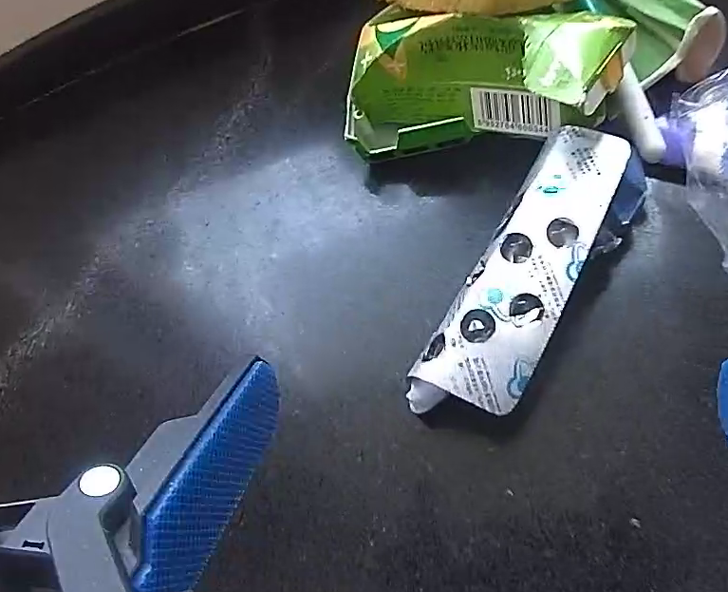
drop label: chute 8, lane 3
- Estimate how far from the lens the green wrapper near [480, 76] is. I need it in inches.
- Around 8.7 inches
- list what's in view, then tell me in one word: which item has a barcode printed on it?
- Carton
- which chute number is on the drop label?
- Chute 8
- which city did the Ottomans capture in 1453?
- The Ottomans captured Constantinople in 1453.
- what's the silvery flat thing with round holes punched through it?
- It looks like a used blister pack with its foil popped open.
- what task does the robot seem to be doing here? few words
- Picking up or sorting trash
